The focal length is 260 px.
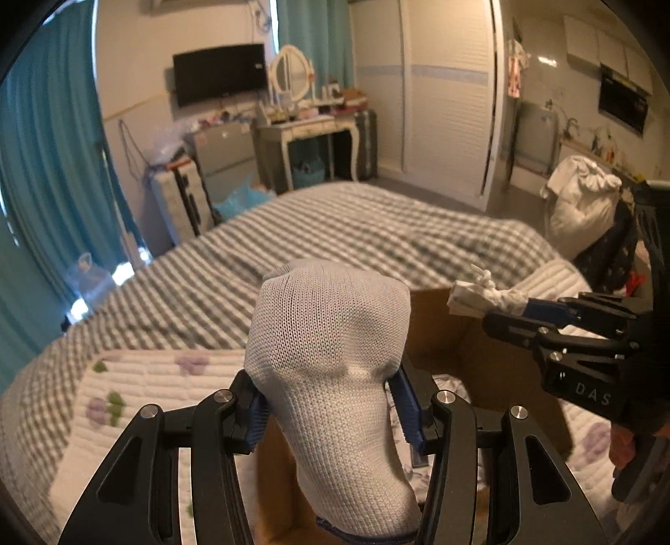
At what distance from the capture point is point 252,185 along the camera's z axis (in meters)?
1.62

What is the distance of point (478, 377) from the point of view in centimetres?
22.7

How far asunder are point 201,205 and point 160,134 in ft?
1.98

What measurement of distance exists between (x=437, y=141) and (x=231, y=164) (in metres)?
1.62

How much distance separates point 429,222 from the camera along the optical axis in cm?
40.2

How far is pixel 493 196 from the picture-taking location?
72.46 inches

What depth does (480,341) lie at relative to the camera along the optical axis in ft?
0.76

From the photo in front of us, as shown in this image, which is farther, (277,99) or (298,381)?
(277,99)

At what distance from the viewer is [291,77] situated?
62.77 inches

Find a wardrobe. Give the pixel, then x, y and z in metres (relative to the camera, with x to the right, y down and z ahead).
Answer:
(444, 105), at (0.893, -1.398, 1.554)

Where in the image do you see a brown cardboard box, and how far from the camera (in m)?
(436, 331), 0.243 m

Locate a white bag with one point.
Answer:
[582, 201]

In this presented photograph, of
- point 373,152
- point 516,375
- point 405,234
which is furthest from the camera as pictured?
point 373,152

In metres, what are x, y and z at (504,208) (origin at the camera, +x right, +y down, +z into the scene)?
(1.545, -0.660, 1.874)

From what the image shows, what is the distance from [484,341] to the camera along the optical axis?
227 millimetres

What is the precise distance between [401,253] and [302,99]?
2.06 meters

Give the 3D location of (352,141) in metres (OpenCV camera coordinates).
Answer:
(0.173, -1.186, 1.963)

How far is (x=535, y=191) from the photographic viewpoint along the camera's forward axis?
2.10 metres

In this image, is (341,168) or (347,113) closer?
(347,113)

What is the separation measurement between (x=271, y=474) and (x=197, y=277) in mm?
316

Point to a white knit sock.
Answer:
(331, 356)
